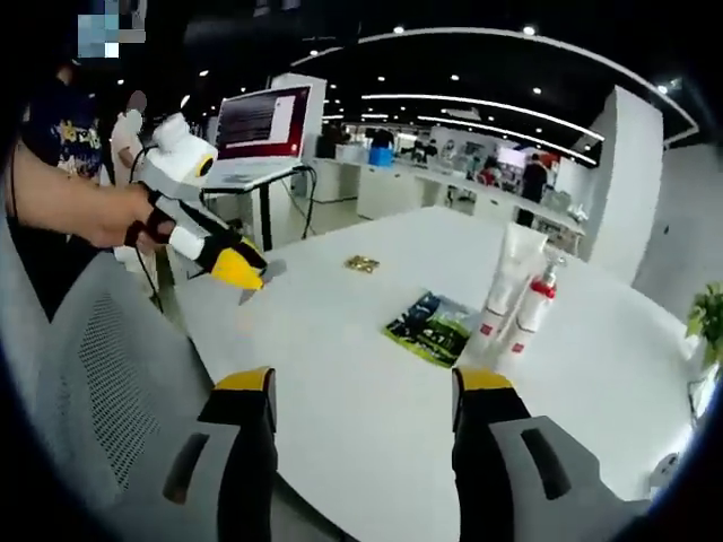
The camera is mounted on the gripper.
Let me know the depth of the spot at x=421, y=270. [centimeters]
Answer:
52.5 cm
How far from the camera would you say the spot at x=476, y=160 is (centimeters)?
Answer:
441.3 cm
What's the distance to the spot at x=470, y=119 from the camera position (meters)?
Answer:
4.272 m
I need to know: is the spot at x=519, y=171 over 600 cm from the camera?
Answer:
no
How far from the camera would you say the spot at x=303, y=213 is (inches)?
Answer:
125.3 in
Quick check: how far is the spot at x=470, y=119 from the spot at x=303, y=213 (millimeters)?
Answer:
4325 mm
